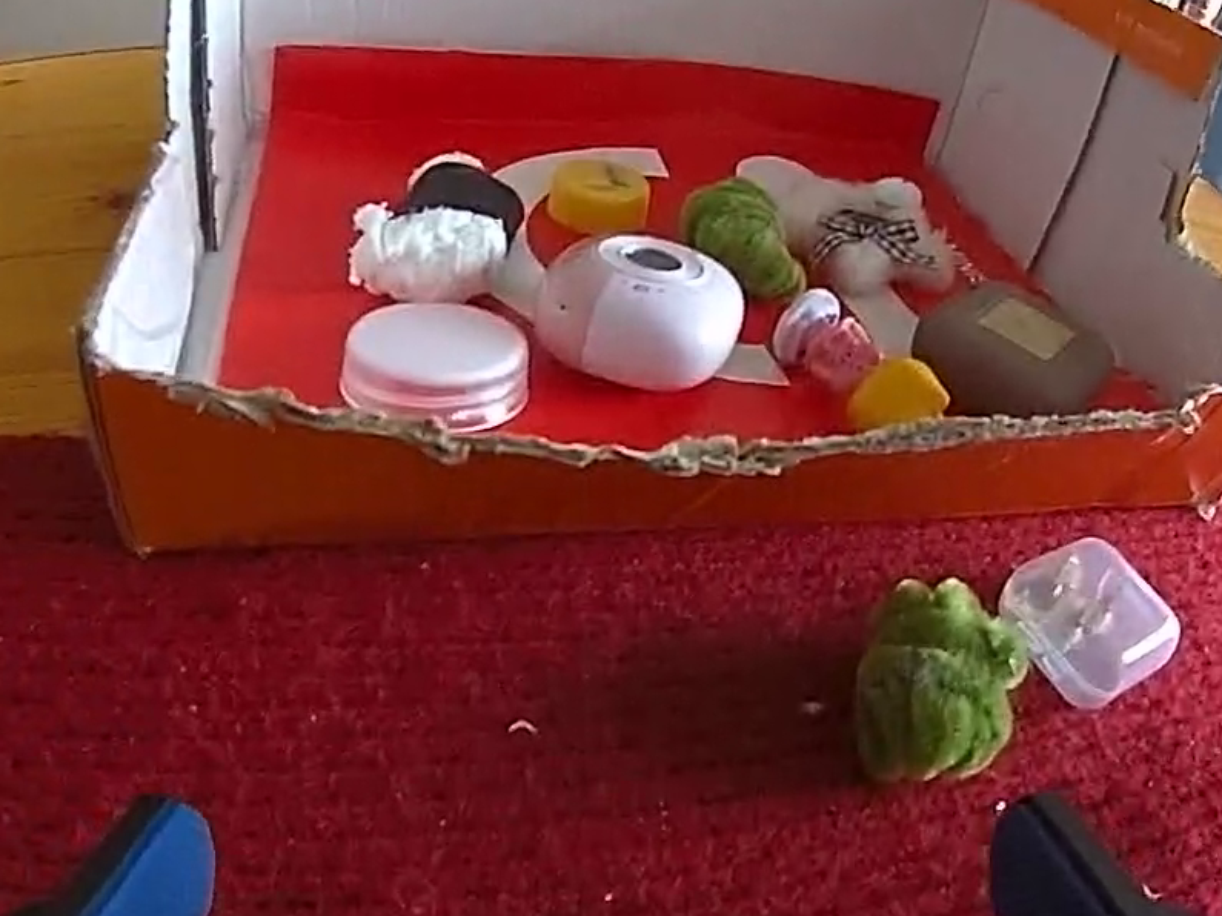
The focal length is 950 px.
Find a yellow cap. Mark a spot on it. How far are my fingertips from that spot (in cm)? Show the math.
Where the fingertips would meet: pixel (594, 776), depth ≈ 13.1 cm
Yellow cap: pixel (592, 197), depth ≈ 26.1 cm
Forward = object depth − fingertip depth = 26.1 − 13.1 = 13.0 cm
Right of the fingertips ≈ -0.1 cm
Down from the fingertips ≈ -13.1 cm
Total distance = √(forward² + right² + down²) = √(13.0² + (-0.1)² + (-13.1)²) = 18.5 cm
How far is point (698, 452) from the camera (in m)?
0.146
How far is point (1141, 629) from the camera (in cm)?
17.2
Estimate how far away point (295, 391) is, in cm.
19.5
